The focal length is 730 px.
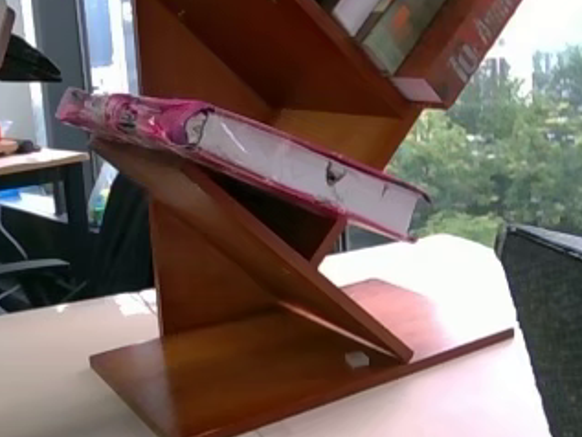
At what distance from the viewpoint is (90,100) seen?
0.417m

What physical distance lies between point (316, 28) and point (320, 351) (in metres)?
0.239

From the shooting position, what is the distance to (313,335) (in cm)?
58.2

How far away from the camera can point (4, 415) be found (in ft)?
1.577

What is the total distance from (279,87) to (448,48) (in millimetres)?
144

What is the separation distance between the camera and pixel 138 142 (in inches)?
15.53

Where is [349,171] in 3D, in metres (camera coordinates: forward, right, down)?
(0.402, 0.031, -0.026)

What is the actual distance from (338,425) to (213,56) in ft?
0.990

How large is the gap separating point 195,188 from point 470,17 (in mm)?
214

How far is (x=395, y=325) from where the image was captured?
23.32 inches

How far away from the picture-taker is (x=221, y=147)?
1.211 ft

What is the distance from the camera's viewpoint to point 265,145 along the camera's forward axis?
1.242ft

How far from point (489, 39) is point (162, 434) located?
0.330 metres

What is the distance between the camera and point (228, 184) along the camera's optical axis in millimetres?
530

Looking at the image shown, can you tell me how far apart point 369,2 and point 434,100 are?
0.076 m

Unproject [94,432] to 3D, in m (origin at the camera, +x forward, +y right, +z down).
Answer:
(0.463, -0.127, 0.139)

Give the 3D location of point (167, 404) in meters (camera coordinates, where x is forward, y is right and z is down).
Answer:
(0.481, -0.082, 0.123)

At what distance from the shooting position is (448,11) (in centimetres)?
50.0
